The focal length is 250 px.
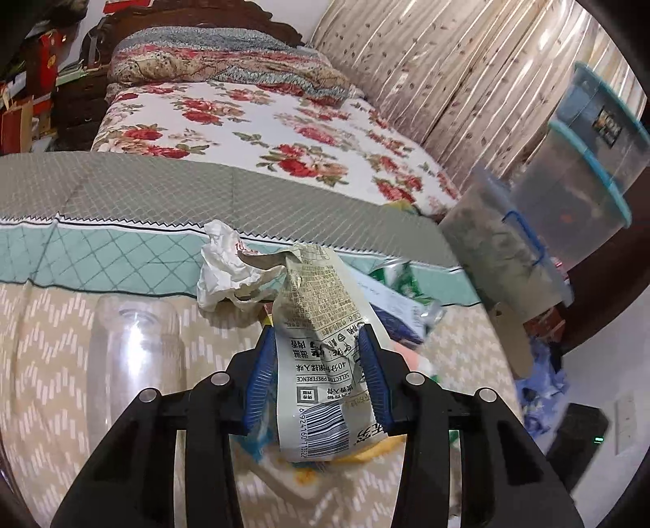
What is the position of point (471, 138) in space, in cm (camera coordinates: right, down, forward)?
(80.0, -70.9, 99.1)

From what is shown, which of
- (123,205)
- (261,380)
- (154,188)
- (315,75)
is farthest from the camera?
(315,75)

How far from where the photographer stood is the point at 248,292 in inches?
7.53

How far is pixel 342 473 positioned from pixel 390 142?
4.346ft

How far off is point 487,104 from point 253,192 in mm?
1306

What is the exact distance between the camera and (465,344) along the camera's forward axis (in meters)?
0.34

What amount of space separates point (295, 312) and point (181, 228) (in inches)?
7.53

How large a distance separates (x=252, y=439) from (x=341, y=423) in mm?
62

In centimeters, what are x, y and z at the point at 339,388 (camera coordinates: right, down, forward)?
(1.0, 5.9, 11.7)

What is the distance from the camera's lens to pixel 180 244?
0.23 m

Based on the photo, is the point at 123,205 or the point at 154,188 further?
the point at 154,188

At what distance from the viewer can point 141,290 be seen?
0.18 metres

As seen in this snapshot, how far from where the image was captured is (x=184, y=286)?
8.03 inches

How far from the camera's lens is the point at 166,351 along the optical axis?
0.536ft

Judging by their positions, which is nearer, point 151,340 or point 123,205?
point 151,340

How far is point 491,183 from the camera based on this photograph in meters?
0.50

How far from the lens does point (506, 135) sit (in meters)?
0.82

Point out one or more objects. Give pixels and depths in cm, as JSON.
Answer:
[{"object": "crumpled wrapper", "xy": [321, 341], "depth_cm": 12.3}]
